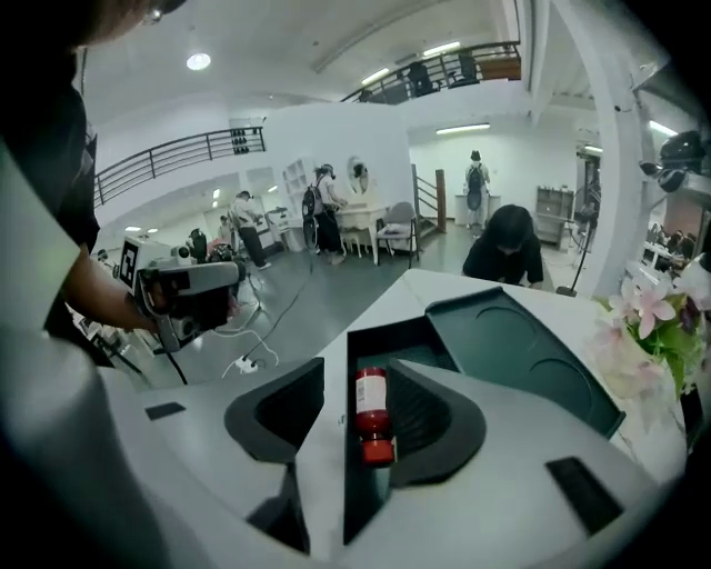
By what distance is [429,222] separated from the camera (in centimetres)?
334.0

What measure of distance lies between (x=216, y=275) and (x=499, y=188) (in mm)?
4804

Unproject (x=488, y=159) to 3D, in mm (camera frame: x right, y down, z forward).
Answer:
(2978, -2726, 2716)

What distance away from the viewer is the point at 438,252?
2420mm

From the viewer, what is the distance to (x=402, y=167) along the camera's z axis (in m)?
1.918

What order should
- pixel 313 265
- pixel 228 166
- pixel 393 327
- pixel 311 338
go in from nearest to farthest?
pixel 393 327, pixel 311 338, pixel 313 265, pixel 228 166

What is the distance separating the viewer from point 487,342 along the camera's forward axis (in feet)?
0.570

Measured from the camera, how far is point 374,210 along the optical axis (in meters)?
2.139

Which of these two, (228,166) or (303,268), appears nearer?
(303,268)

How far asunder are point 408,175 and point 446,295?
2.148 meters

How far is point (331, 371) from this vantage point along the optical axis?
0.844 feet

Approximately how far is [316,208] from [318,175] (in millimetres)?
509

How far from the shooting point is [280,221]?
12.809ft

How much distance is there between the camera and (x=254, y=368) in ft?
3.589

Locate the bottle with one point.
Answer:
[373,413]

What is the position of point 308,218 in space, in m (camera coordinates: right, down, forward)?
(-0.657, -0.851, 2.188)

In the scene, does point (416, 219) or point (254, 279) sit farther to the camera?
point (254, 279)

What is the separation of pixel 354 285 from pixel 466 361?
1838 millimetres
